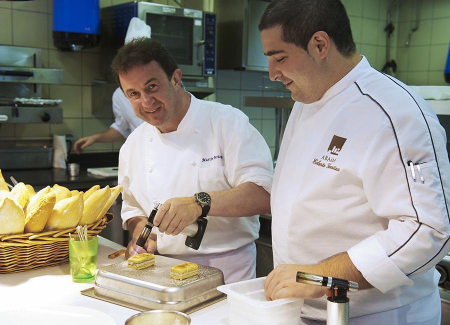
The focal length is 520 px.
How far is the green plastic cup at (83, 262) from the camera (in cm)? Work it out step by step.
Opposite edges: (88, 236), (88, 282)
Actual size ≈ 13.6 cm
Apparent size = 282 - 236 = 46 px
Depth = focal length * actual size / apparent size = 520 * 13.6 / 46 = 153.7 cm
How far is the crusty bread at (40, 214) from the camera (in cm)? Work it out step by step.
Opposite edges: (49, 191), (30, 233)
Actual size ≈ 13.6 cm
Apparent size = sqrt((49 - 30)^2 + (233 - 191)^2) = 46 px
Depth = focal length * actual size / apparent size = 520 * 13.6 / 46 = 153.7 cm
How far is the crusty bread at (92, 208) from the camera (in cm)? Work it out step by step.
Opposite edges: (106, 186), (82, 225)
Actual size ≈ 15.2 cm
Apparent size = sqrt((106 - 82)^2 + (225 - 186)^2) = 46 px
Depth = focal length * actual size / apparent size = 520 * 15.2 / 46 = 171.8 cm
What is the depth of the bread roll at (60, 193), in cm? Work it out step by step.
Opposite edges: (55, 200), (71, 194)
Actual size ≈ 5.8 cm
Apparent size = sqrt((71 - 55)^2 + (200 - 194)^2) = 17 px
Depth = focal length * actual size / apparent size = 520 * 5.8 / 17 = 177.4 cm
